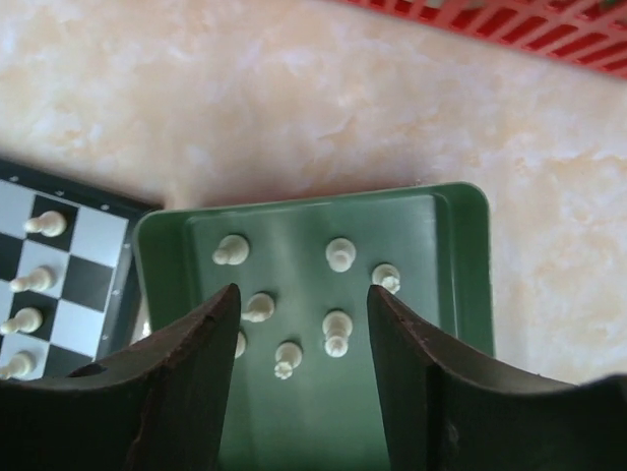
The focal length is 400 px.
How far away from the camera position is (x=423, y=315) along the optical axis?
25.9 centimetres

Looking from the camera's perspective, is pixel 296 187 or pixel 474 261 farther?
pixel 296 187

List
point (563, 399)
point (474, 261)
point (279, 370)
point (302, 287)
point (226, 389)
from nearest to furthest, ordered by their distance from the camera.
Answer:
point (563, 399) < point (226, 389) < point (474, 261) < point (279, 370) < point (302, 287)

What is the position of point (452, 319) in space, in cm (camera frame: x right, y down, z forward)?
(9.0, 5.5, 25.6)

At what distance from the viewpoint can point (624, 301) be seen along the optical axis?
0.250m

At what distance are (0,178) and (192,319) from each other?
0.769 feet

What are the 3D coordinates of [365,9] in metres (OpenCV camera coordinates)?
(0.032, -0.139, 0.245)

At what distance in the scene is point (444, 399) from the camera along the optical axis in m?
0.069

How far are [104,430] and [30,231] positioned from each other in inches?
9.30

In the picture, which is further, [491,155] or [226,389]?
[491,155]

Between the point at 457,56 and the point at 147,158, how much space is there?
0.683 feet

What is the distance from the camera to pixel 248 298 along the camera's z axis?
0.266 m

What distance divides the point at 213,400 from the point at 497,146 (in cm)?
22.2

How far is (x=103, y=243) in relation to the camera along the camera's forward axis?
0.254 meters

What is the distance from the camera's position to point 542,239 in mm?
250

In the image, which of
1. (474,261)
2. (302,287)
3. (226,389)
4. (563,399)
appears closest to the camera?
(563,399)

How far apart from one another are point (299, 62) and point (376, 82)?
0.165 feet

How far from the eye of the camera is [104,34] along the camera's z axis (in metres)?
0.258

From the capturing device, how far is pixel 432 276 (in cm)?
25.6

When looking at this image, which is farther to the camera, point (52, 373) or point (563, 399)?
point (52, 373)

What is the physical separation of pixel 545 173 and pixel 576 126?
0.033 m

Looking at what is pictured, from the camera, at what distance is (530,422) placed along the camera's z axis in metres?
0.047

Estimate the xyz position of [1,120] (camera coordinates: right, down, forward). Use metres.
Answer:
(-0.211, -0.078, 0.268)
